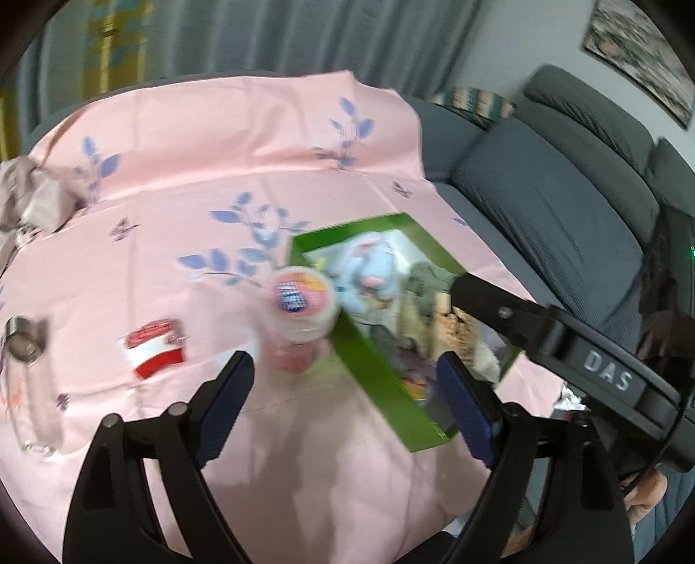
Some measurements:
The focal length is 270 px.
Of the grey sofa at (556, 195) and the pink floral cloth at (216, 143), the shallower in depth is the pink floral cloth.
Of the colourful lid at (299, 313) and the green box at (369, 369), the shallower in depth is the colourful lid.
Of the surface at (186, 214) and the olive green cloth at (428, 278), the shallower in depth is the olive green cloth at (428, 278).
Of the surface at (508, 330) and the light blue plush elephant at (369, 269), the shallower in depth is the surface at (508, 330).
Of the surface at (336, 328) and the surface at (557, 333), the shallower in depth is the surface at (557, 333).
Of the surface at (259, 447) and the surface at (324, 403), the shallower in depth is the surface at (259, 447).
The surface at (390, 408) has a depth from the camera of 9 in.
Going straight from the green box at (369, 369) to the pink floral cloth at (216, 143) covers 20 in.
